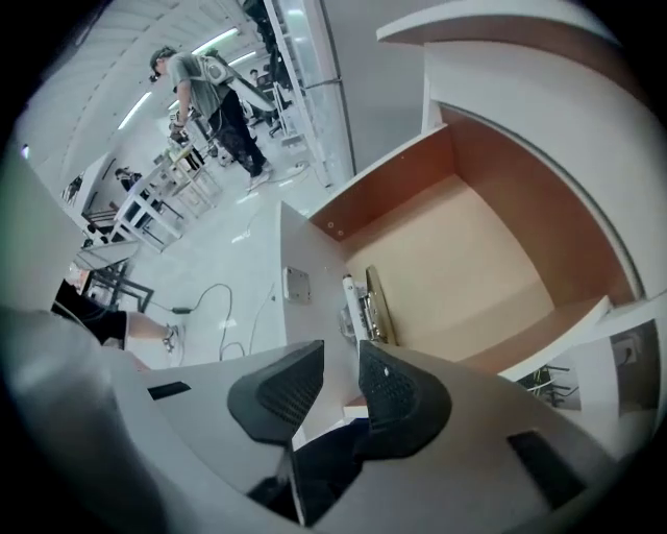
- Distance of pixel (406, 292) from the lens?
1: 12.9 centimetres
2: 22.4 centimetres
- 2
- The drawer seen at (469, 250) and pixel (206, 316): which of them is farther from the lens?
1: pixel (206, 316)
2: the drawer seen at (469, 250)
- 1
- What's the camera's distance to pixel (437, 210)?
1: 22.8 centimetres
2: 35.3 centimetres
- 1
